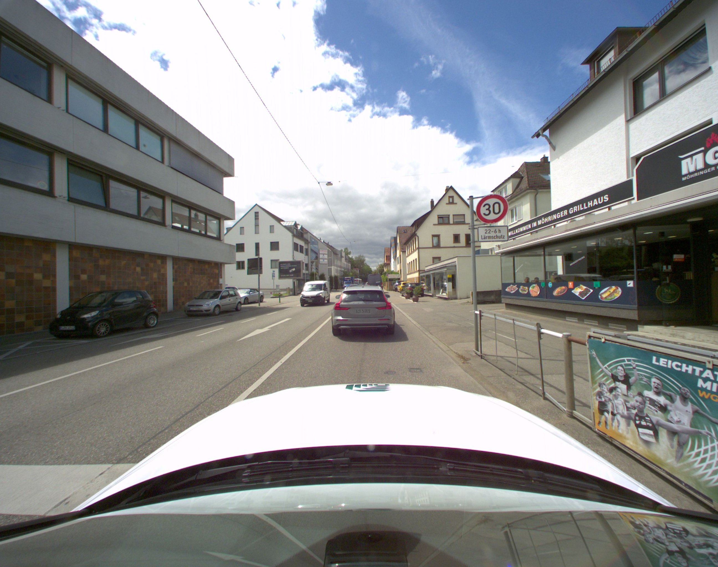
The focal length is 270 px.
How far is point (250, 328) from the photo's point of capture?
380 inches

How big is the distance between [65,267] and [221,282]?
1026 centimetres

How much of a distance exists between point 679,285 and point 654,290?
1.74ft

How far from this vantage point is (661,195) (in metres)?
5.74

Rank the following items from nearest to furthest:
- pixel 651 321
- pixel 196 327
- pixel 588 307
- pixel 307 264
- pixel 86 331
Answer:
pixel 651 321, pixel 588 307, pixel 86 331, pixel 196 327, pixel 307 264

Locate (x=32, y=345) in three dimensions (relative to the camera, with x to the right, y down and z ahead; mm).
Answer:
(-9735, 1853, 7884)

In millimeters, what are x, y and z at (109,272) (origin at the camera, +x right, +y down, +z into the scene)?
(-12189, -454, 12846)

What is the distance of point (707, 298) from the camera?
20.4 ft

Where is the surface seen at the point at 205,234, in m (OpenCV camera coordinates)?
(-11.57, -3.42, 19.57)

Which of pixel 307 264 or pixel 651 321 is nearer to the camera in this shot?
pixel 651 321

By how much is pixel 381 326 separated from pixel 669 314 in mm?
6780

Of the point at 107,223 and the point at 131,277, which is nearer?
the point at 107,223

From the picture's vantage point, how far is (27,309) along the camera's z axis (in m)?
9.93

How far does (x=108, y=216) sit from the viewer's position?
12294mm

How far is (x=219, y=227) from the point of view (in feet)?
70.0

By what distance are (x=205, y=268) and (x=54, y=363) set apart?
571 inches

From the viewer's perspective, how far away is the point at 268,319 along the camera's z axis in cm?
1249

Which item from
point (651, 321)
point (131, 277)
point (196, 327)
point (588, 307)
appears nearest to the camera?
point (651, 321)

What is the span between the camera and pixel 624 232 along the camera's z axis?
6.73 metres

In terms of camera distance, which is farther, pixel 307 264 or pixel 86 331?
pixel 307 264

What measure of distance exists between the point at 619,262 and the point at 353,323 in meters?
12.8

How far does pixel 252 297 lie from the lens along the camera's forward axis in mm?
24726

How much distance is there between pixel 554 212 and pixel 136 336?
1485 cm
